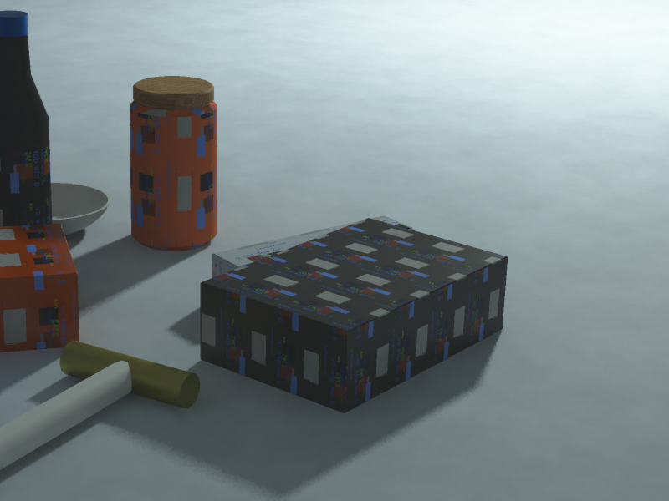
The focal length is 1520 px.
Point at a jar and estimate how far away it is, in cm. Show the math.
Position in the image: (173, 163)
Opposite edges: (173, 76), (173, 250)
Size in pixels = 250 − 76 = 174 px
Real size ≈ 16.5 cm
Distance from the camera = focal length × real size ÷ size in pixels = 1520 × 16.5 ÷ 174 = 144.1 cm
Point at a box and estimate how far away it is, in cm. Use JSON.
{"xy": [352, 311], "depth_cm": 112.8}
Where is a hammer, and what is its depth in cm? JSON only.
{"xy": [94, 395], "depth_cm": 108.5}
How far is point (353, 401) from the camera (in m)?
1.120
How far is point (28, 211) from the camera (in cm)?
133.8
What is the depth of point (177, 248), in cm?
142.6
